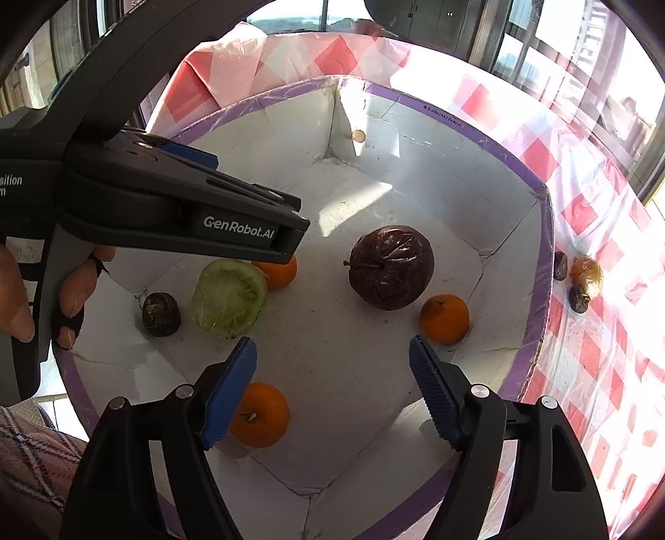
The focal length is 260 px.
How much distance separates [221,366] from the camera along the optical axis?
0.289ft

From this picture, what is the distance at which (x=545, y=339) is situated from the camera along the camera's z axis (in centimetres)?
20.7

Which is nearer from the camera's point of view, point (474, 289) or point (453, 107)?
point (474, 289)

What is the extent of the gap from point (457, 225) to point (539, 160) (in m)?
0.201

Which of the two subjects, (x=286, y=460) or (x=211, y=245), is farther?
(x=286, y=460)

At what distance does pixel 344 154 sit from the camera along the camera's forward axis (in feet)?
0.972

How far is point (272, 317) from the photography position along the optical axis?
20.4cm

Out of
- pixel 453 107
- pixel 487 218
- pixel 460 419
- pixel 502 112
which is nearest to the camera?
pixel 460 419

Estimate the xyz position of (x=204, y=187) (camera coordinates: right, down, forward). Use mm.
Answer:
(-35, -24, 60)

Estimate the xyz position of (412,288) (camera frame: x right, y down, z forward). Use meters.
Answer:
(0.054, 0.008, 0.171)

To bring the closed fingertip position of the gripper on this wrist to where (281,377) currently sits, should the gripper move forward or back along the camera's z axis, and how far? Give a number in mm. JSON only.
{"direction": "forward", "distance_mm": 51}

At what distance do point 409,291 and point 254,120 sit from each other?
0.649 ft

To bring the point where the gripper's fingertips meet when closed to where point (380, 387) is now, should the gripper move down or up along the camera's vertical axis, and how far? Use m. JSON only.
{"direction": "down", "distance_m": 0.049}

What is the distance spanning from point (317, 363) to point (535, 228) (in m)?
0.199

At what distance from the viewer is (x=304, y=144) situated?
264 mm

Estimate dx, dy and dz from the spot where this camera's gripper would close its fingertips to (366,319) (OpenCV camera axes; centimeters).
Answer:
(2.6, -0.1, 8.0)

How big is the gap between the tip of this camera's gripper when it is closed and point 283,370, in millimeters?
76

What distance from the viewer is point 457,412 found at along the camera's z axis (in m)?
0.065

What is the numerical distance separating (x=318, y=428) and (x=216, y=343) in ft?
0.343

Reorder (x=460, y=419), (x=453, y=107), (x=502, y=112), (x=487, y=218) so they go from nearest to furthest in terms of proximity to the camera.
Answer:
(x=460, y=419)
(x=487, y=218)
(x=502, y=112)
(x=453, y=107)

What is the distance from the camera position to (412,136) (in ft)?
0.748

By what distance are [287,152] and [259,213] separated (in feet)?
0.683

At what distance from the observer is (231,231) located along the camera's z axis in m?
0.076

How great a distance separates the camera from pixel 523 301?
11.8 centimetres

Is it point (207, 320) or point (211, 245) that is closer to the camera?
point (211, 245)

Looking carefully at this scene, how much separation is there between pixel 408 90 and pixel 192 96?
29.7 cm

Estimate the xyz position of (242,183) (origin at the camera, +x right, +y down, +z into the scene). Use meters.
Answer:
(-0.035, -0.036, 0.090)
